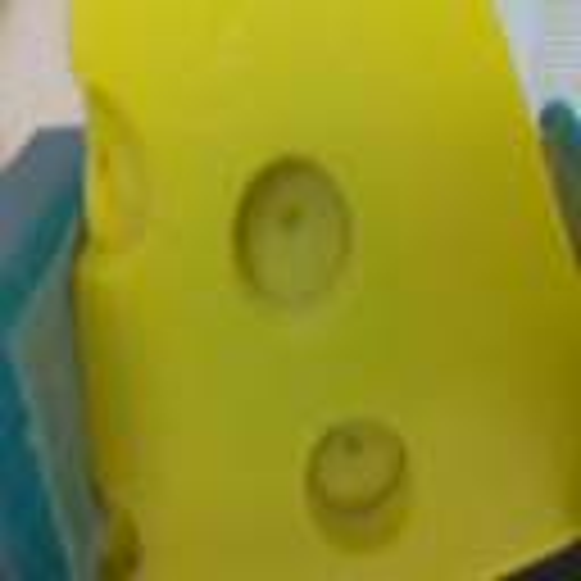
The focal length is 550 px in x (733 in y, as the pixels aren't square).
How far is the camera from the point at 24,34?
0.216 m

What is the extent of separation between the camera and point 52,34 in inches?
8.55

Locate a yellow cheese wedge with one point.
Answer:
(342, 251)

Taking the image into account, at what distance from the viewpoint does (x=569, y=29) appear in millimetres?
236

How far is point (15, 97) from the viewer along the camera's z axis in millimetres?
225
